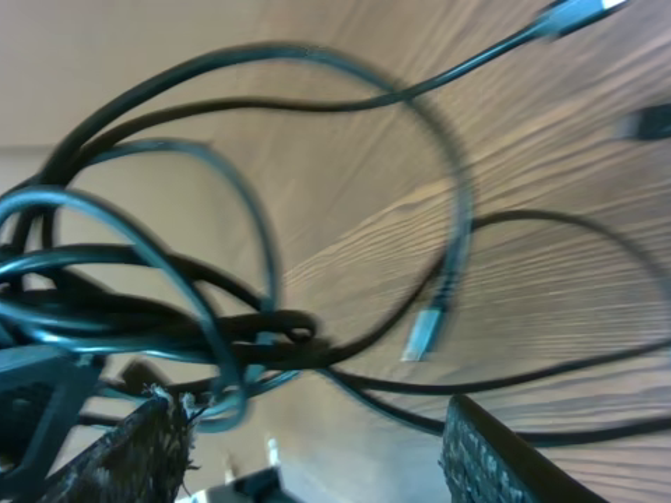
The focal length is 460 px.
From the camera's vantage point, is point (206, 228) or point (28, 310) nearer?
point (28, 310)

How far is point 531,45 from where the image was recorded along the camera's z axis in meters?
0.298

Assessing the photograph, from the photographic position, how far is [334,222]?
1.889 ft

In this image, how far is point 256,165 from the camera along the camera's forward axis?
81.0cm

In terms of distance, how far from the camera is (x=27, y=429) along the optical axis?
0.464ft

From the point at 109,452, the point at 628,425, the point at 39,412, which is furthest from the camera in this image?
the point at 628,425

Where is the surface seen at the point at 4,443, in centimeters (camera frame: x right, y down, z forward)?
(-10.7, 6.2, 14.3)

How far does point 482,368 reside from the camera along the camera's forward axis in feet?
1.261

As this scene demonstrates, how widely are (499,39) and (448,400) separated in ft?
1.020

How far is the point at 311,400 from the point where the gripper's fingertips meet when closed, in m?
0.685

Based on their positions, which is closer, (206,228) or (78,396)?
(78,396)

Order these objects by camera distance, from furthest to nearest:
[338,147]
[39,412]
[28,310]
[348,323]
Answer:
[348,323] → [338,147] → [39,412] → [28,310]

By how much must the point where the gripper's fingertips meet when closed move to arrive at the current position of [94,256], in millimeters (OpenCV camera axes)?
(-58, -33, 19)

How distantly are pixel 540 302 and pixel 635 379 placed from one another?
73 millimetres

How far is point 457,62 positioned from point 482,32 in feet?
0.097

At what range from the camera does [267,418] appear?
0.999m

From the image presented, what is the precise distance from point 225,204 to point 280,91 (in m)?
0.412

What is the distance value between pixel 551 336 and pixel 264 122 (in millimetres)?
562

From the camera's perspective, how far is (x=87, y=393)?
0.446 ft

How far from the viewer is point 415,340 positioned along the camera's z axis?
0.463 m

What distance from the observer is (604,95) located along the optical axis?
263 millimetres

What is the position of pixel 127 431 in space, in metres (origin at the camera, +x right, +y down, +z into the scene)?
(-0.033, 0.029, 0.071)

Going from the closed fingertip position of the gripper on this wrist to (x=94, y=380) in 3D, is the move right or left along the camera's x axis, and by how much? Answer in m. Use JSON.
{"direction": "left", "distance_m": 0.069}

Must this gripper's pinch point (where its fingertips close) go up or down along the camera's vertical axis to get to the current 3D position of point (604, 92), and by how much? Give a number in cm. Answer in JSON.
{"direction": "up", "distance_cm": 12.6}

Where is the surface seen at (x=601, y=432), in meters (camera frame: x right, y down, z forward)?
(0.172, 0.117, 0.297)

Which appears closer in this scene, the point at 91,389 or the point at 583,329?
the point at 91,389

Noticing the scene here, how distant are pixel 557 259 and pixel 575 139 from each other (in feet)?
0.257
